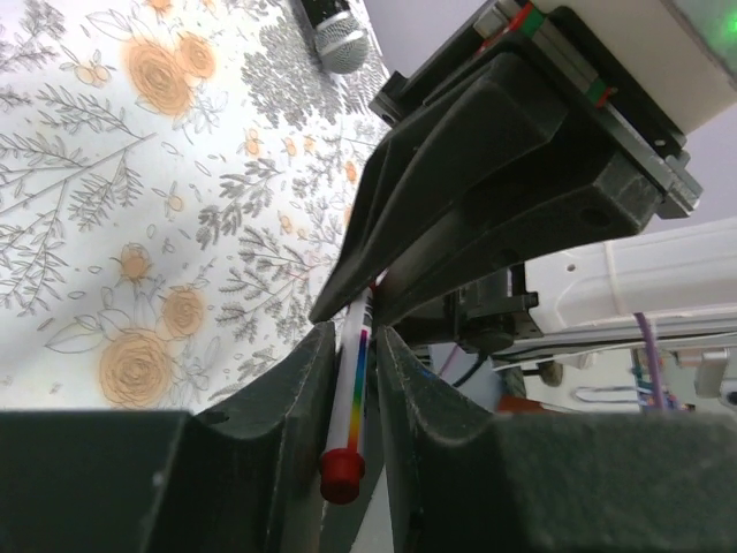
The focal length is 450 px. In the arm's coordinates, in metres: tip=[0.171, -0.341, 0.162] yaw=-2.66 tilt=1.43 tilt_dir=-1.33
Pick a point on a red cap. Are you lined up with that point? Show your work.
Red cap: pixel (341, 466)
Going straight down, the gripper lands at: (107, 377)
Gap right in the picture: about -0.039 m (measured in the arm's xy plane; from this camera angle, the point appears right of the landing spot)
Gap up in the picture: about -0.042 m
Picture right, in the arm's axes = (cos(yaw), sin(yaw)) = (cos(-2.66), sin(-2.66)) = (-0.886, -0.463)
Picture up, in the arm's axes = (-sin(yaw), cos(yaw)) = (0.463, -0.886)
Move = gap right * picture right + gap up * picture up = -0.039 * (-0.886, -0.463) + (-0.042) * (0.463, -0.886) = (0.015, 0.055) m
New position = tip + move = (0.171, -0.341) + (0.015, 0.055) = (0.186, -0.286) m
Length of the move = sqrt(0.015^2 + 0.055^2) = 0.057 m
Lined up (within 0.02 m)? 0.057 >= 0.02, so no
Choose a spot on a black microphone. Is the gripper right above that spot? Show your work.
Black microphone: pixel (341, 40)
Going straight down, the gripper lands at: (107, 377)
Gap right in the picture: about 0.107 m
Gap up in the picture: about 0.315 m
Picture right, in the arm's axes = (cos(yaw), sin(yaw)) = (cos(-2.66), sin(-2.66)) = (-0.886, -0.463)
Picture up, in the arm's axes = (-sin(yaw), cos(yaw)) = (0.463, -0.886)
Move = gap right * picture right + gap up * picture up = 0.107 * (-0.886, -0.463) + 0.315 * (0.463, -0.886) = (0.051, -0.329) m
New position = tip + move = (0.171, -0.341) + (0.051, -0.329) = (0.222, -0.670) m
Length of the move = sqrt(0.051^2 + (-0.329)^2) = 0.333 m
Lined up (within 0.02 m)? 0.333 >= 0.02, so no
